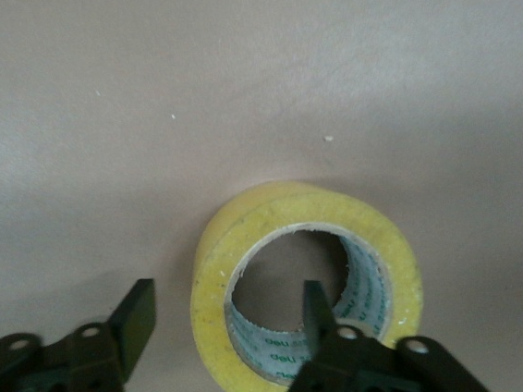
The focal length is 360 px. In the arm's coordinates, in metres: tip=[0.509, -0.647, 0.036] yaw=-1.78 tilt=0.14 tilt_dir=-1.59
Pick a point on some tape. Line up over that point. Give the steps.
Tape: at (249, 357)
Going straight down, the gripper lands at: (228, 309)
Gap right in the picture ≈ 0.009 m
Gap up in the picture ≈ -0.024 m
Picture right, in the arm's axes = (cos(yaw), sin(yaw)) = (cos(-1.78), sin(-1.78)) = (-0.208, -0.978)
Picture up, in the arm's axes = (-sin(yaw), cos(yaw)) = (0.978, -0.208)
Move = gap right × picture right + gap up × picture up = 0.009 × (-0.208, -0.978) + (-0.024) × (0.978, -0.208) = (-0.025, -0.004) m
Target = tip + move = (0.509, -0.647) + (-0.025, -0.004) = (0.484, -0.651) m
Distance to move = √((-0.025)² + (-0.004)²) = 0.025 m
Lined up already (within 0.02 m)? 0.025 ≥ 0.02, so no
